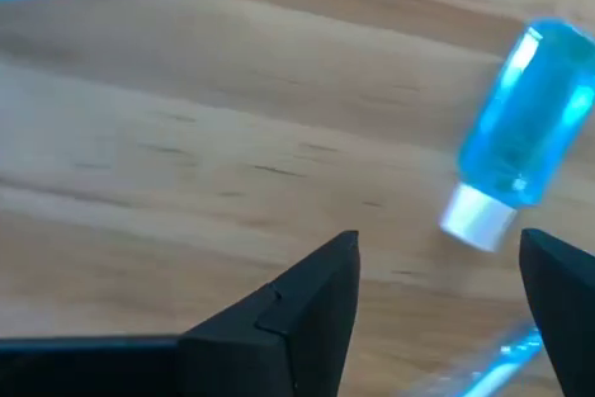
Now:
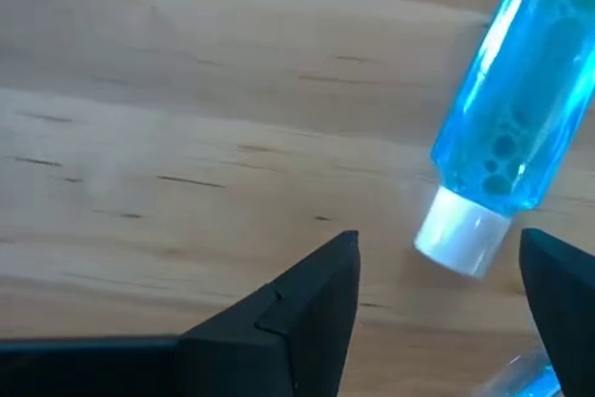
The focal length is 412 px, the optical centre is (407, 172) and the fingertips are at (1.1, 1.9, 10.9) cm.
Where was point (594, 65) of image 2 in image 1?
[581, 101]
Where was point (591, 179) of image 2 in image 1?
[578, 184]
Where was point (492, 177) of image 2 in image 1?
[504, 179]
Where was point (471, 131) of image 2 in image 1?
[488, 145]
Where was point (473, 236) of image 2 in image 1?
[488, 221]
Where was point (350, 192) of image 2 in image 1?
[394, 184]
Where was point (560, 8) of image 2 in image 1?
[556, 59]
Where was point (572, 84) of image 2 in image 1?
[565, 113]
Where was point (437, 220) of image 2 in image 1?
[460, 208]
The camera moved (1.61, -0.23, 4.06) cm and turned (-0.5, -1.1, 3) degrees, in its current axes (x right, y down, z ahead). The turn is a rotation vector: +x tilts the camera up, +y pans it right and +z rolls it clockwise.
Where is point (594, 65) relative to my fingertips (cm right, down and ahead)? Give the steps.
Same point in image 1: (581, 101)
Lens distortion: small
Corrected for the turn = (581, 101) rotated by (0.5, 1.1, -3) degrees = (587, 87)
Shift in y = 87 - 65 = 22 px
Pixels from centre = 87 - 172 = -85 px
Depth = (focal length · move down - pixels from centre · move ahead) / shift = (412 · (-0.23) - (-85) · 4.06) / 22 = (-94.76 - (-345.1)) / 22 = 250.34 / 22 = 11.4 cm
Right of the camera = (x - centre x) · depth / focal length = (594 - 407) · 11.4 / 412 = 5.2 cm
Down from the camera = (y - centre y) · depth / focal length = (65 - 172) · 11.4 / 412 = -3.0 cm
Offset = (right, down, depth) - fingertips = (5.2, -3.0, 11.4) - (1.1, 1.9, 10.9) = (4.1, -4.9, 0.5) cm
Between the fingers? no
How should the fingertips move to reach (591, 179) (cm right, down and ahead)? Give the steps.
Same point in image 1: (578, 184)
Lens distortion: small
Corrected for the turn = (578, 184) rotated by (0.5, 1.1, -3) degrees = (588, 171)
Shift in y = 171 - 179 = -8 px, too small to triangulate
Depth by eye ≈ 13.4 cm
Right of the camera = (x - centre x) · depth / focal length = (591 - 407) · 13.4 / 412 = 6.0 cm
Down from the camera = (y - centre y) · depth / focal length = (179 - 172) · 13.4 / 412 = 0.2 cm
Offset = (right, down, depth) - fingertips = (6.0, 0.2, 13.4) - (1.1, 1.9, 10.9) = (4.9, -1.7, 2.5) cm
Between the fingers? no
